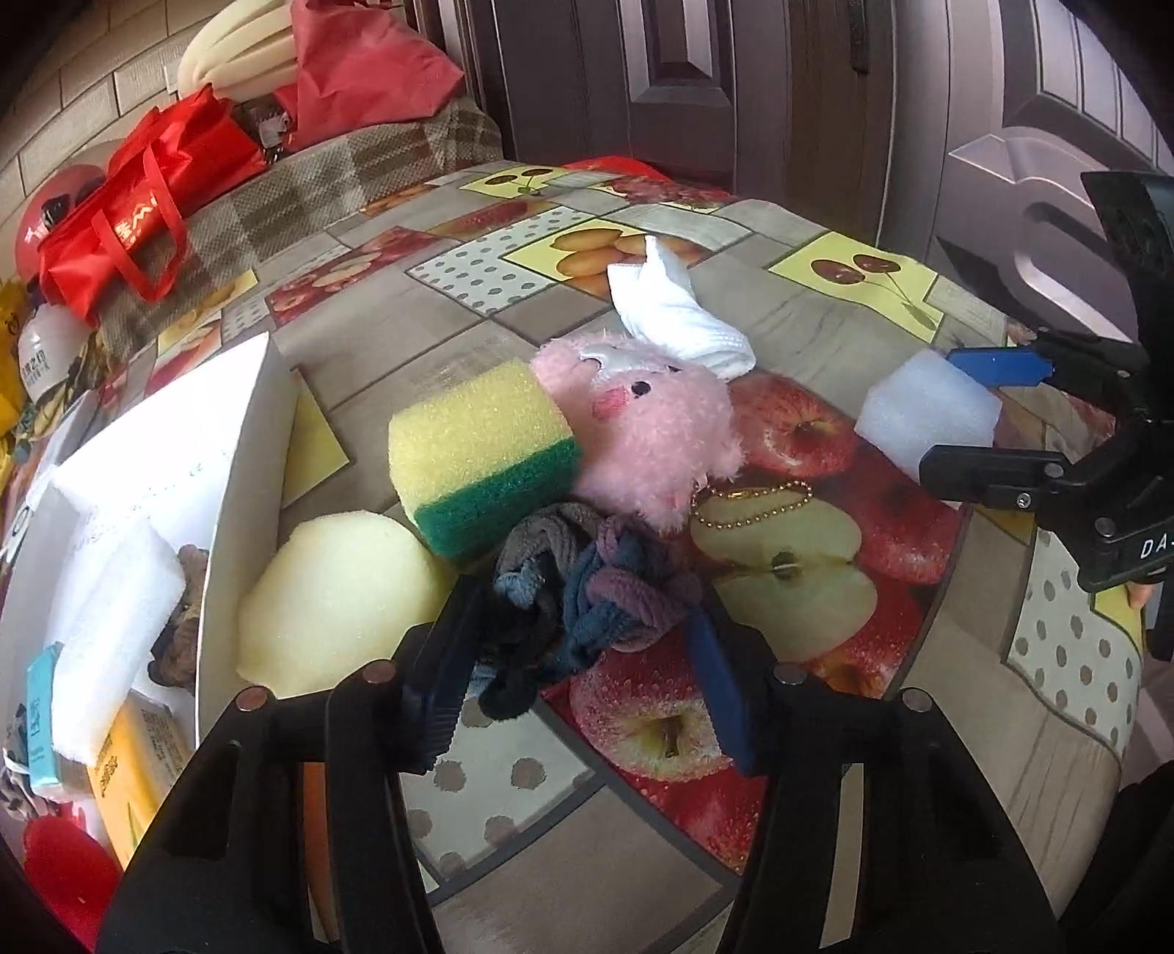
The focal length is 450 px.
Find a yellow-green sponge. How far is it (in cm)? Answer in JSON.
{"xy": [485, 456], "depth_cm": 9.7}
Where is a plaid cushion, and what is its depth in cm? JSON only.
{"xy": [353, 177], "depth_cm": 51.3}
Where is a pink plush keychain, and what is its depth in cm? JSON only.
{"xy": [654, 426], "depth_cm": 12.0}
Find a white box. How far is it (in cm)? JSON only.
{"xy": [235, 470], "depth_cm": 12.7}
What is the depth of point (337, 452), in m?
0.184
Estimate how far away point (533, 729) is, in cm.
10.7
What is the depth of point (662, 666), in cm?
11.5
